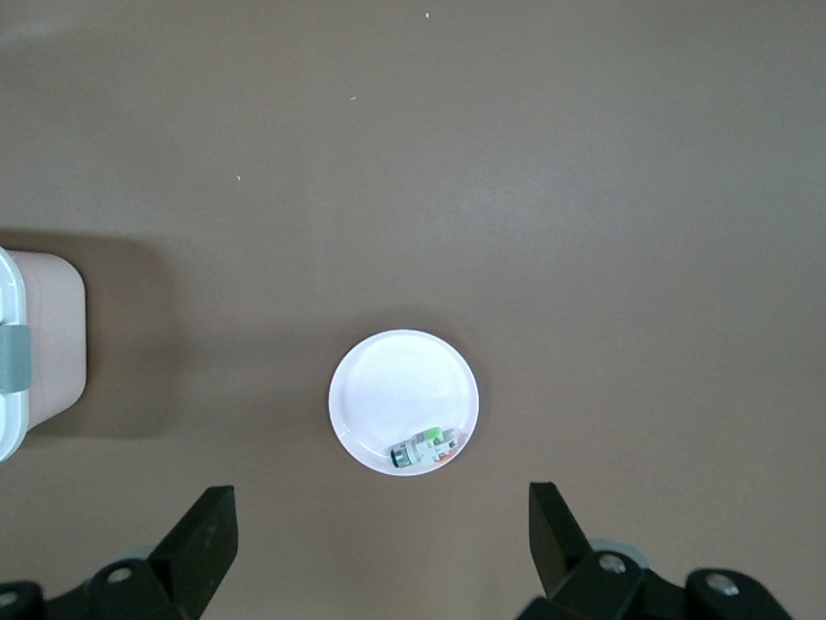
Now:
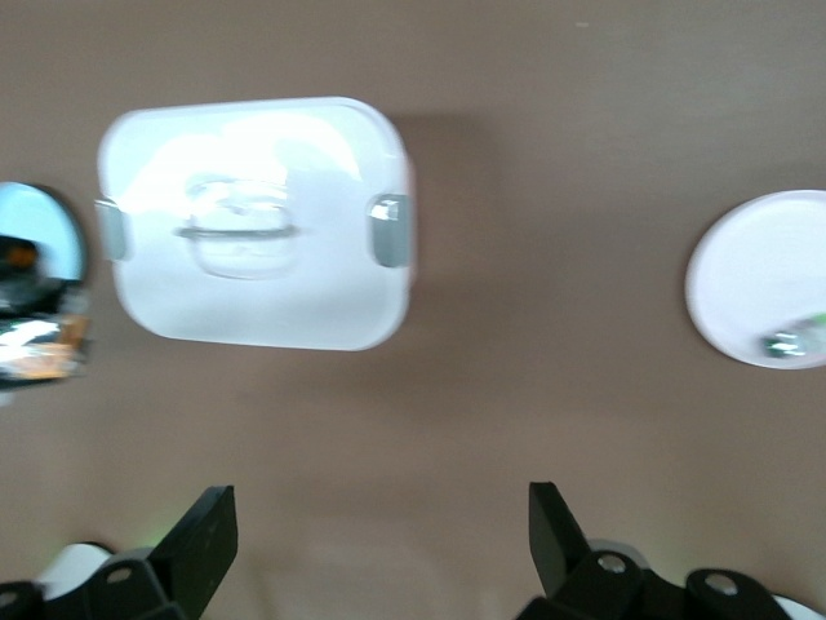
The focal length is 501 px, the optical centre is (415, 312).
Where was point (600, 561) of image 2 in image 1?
on the gripper
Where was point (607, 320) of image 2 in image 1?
[267, 431]
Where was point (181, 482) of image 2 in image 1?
out of view
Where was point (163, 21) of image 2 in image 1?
out of view
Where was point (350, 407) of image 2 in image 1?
[20, 518]
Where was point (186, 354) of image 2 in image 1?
out of view
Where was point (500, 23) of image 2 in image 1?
[169, 166]
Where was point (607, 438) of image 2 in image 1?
[273, 540]
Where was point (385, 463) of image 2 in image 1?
[57, 576]
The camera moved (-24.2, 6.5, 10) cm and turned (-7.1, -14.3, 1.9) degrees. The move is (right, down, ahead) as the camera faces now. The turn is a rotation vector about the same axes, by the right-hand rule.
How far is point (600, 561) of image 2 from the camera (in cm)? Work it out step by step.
Match in image 1: it moves with the camera, so can't triangulate
Depth: about 10.5 cm
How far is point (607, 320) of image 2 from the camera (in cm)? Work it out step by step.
Match in image 1: (267, 431)
Lens distortion: small
Without the rotation = (267, 431) rotated by (7.1, 14.3, -1.9) degrees = (401, 366)
Disparity in x = 401 - 607 = -206 px
Pixels from centre = 401 - 415 = -14 px
Depth = (focal length * move right - pixels from centre * move ahead) / disparity = (501 * (-24.2) - (-14) * 10) / (-206) = (-12124.2 - (-140)) / (-206) = -11984.2 / (-206) = 58.2 cm
